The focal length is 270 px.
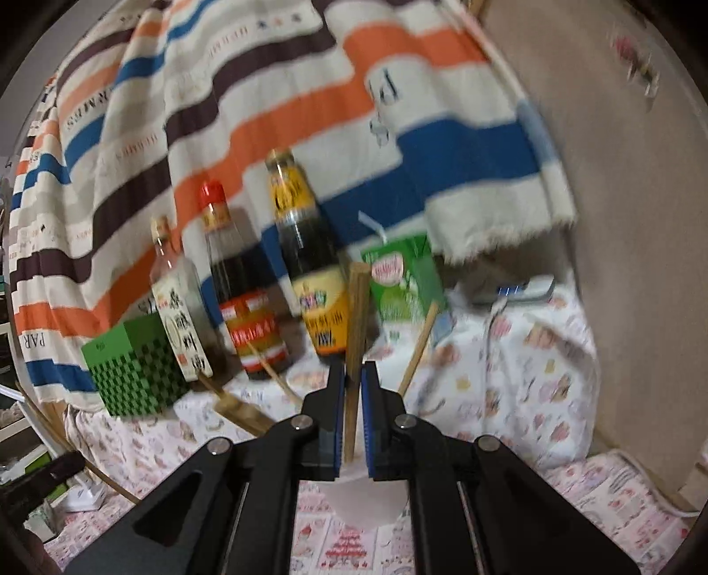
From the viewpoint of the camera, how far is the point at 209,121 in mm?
298

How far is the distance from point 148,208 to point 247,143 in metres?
0.226

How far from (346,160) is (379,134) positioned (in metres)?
0.052

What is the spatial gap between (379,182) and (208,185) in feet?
0.693

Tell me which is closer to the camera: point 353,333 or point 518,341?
point 353,333

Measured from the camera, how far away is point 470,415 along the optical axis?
9.98 inches

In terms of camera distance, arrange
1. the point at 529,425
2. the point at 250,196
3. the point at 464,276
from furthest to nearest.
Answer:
the point at 464,276
the point at 250,196
the point at 529,425

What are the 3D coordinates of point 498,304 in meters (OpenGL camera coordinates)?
(0.151, -0.006, -0.250)

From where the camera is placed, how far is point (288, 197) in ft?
0.850

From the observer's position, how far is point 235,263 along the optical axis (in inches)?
11.62

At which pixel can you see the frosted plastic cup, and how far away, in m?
[367,496], 0.184 m

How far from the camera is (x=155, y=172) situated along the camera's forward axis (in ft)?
1.101

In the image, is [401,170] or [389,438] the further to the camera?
[401,170]

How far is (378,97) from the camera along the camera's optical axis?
0.634ft

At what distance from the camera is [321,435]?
0.074m

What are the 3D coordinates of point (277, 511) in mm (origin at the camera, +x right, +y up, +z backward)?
(-16, -45, -42)

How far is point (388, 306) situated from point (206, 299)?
23.9 cm

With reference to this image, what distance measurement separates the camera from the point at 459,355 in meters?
0.247
